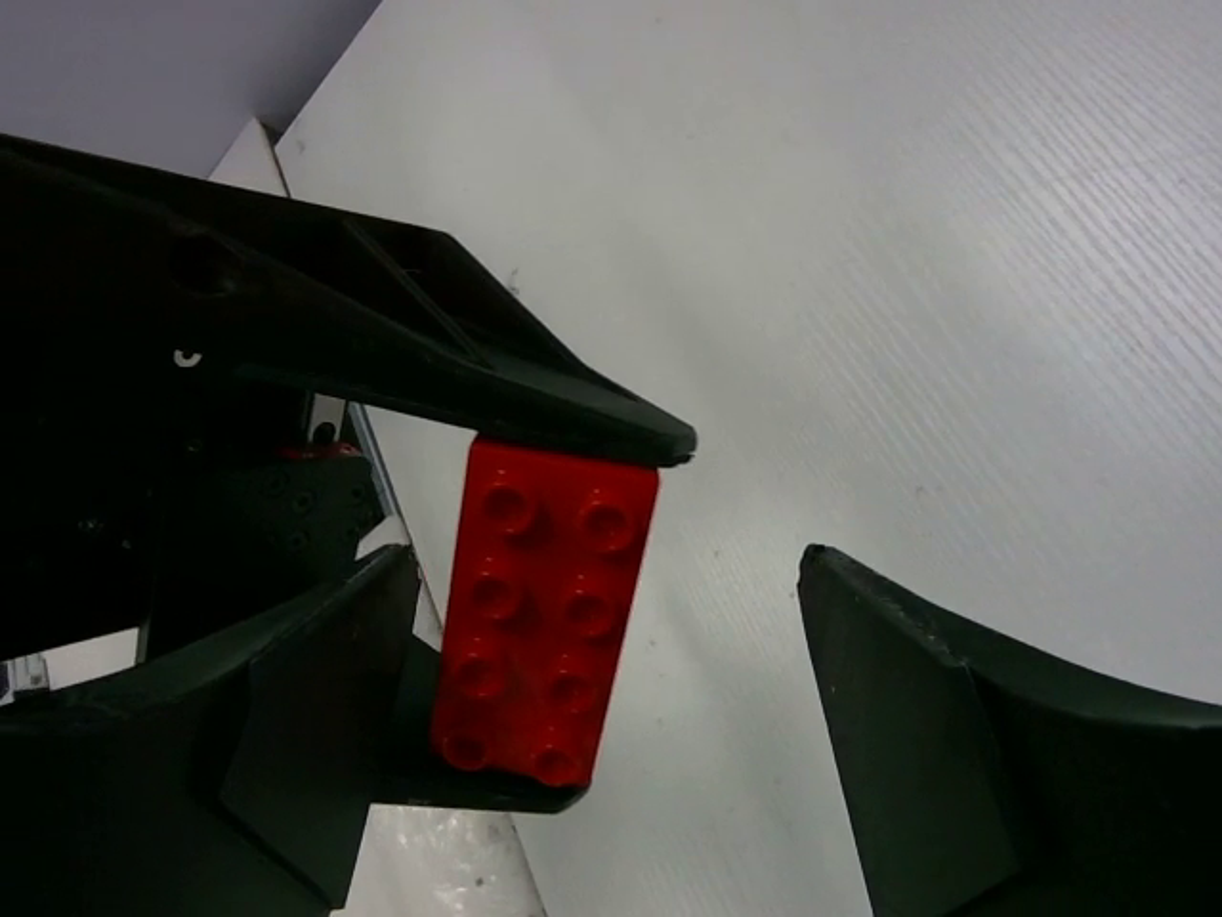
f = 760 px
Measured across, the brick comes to 3.1 cm.
